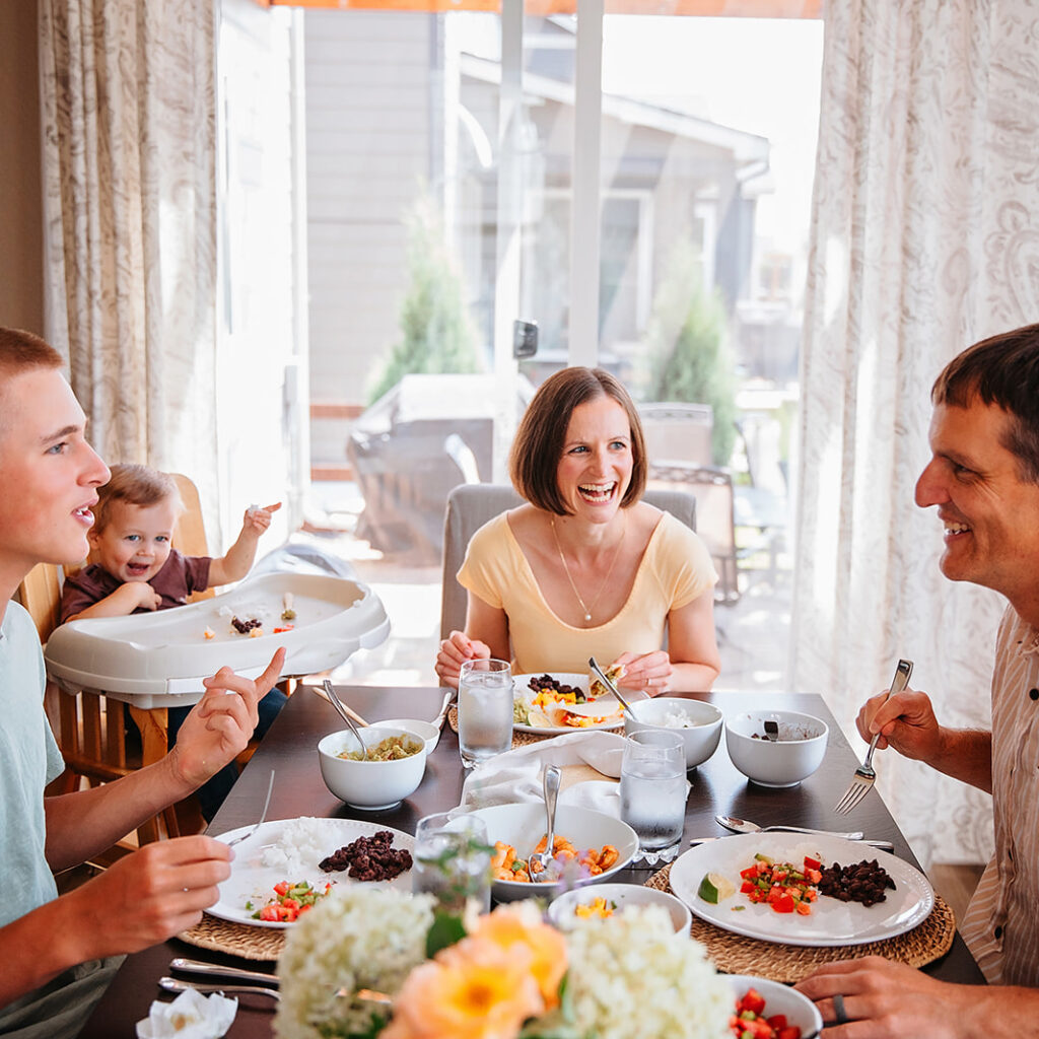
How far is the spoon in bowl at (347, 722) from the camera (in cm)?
161.5
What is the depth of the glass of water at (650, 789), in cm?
136.5
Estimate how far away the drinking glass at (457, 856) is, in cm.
79.6
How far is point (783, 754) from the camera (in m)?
1.586
